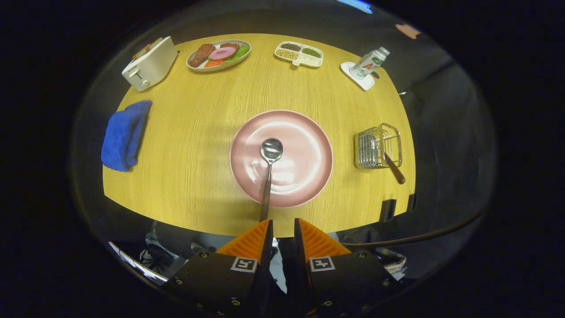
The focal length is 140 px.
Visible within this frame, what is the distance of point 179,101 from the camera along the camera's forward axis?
257 mm

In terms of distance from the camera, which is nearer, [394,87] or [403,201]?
[403,201]

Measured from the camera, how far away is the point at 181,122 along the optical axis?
252 mm

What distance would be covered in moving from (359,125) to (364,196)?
224 mm

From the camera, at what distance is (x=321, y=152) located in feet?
0.980

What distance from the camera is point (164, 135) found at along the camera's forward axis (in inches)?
9.42

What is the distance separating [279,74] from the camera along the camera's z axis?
32.4 cm

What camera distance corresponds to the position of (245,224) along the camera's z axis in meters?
0.260

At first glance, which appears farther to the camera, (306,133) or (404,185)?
(404,185)

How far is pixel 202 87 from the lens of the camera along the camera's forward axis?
27.5 cm

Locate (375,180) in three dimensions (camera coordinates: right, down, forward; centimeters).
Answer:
(24.9, 5.1, 34.3)

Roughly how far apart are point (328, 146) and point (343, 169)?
83 millimetres

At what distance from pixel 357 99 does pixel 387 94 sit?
0.770 feet

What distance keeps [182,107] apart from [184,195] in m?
0.237

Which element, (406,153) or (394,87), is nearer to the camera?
(406,153)

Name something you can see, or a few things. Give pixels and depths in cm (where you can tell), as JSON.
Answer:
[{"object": "wire cutlery holder", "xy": [368, 148]}, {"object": "white coaster", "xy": [365, 82], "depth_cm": 39.7}, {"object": "spoon", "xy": [271, 150], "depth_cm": 26.7}, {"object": "round wooden table", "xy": [190, 145], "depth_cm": 25.1}, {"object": "blue cloth", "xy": [125, 134]}, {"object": "brown handle", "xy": [394, 168], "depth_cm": 20.3}]

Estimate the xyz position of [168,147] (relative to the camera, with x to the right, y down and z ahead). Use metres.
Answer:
(-0.255, -0.043, 0.239)

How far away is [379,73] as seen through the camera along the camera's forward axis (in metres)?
0.461
